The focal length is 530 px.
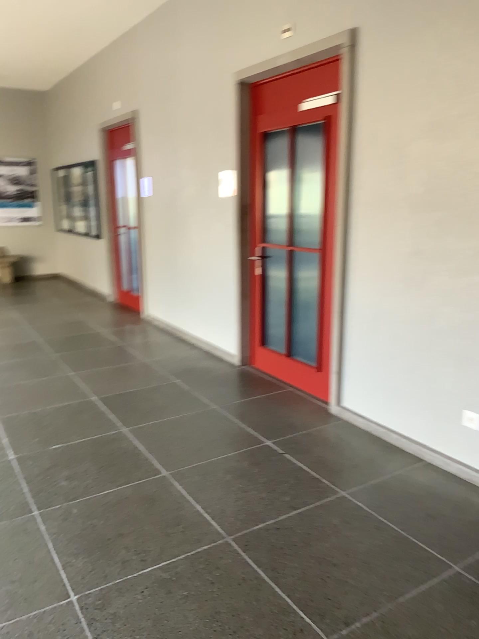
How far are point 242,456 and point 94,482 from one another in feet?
2.74

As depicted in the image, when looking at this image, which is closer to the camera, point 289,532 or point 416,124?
point 289,532

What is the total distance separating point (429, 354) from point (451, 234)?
26.8 inches

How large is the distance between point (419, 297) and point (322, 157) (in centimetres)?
125

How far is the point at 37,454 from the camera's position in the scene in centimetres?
314

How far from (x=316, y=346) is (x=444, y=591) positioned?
1996 millimetres

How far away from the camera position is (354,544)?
2.32 m

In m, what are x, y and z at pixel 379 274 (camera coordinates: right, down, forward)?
(0.85, -0.26, 3.28)

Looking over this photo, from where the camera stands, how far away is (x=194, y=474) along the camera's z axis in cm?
292

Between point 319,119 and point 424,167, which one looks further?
point 319,119

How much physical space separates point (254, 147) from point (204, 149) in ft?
2.42

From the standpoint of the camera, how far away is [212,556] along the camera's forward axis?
225 cm

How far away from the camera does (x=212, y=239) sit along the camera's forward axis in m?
4.97

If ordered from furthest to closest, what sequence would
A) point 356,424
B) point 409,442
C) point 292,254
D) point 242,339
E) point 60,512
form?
1. point 242,339
2. point 292,254
3. point 356,424
4. point 409,442
5. point 60,512

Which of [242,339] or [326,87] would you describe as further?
[242,339]

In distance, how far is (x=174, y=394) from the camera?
4098mm

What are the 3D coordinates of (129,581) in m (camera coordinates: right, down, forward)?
(-0.44, 1.04, 2.11)

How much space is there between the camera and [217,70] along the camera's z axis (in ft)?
15.1

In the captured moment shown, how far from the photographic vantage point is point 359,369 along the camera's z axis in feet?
11.6

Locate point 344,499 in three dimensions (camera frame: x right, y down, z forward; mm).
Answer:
(519, 907, 2664)

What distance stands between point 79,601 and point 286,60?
11.4 feet

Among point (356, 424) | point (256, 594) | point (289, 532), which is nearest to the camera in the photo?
point (256, 594)

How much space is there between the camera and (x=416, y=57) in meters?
2.86
